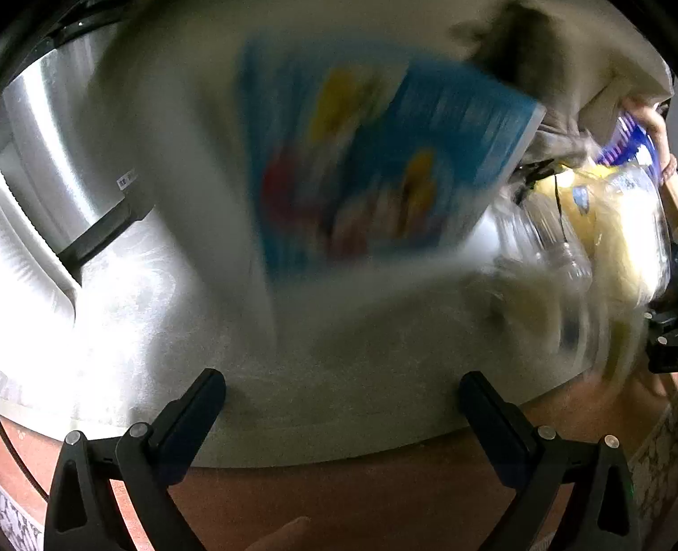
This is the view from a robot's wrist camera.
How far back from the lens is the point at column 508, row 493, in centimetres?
7.1 centimetres
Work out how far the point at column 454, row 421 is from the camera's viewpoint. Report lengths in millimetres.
95 millimetres
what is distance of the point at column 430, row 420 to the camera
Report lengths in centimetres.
9.6 centimetres
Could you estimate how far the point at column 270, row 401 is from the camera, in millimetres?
103 millimetres
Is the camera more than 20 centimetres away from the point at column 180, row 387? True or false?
false
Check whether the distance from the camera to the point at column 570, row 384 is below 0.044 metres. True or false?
false
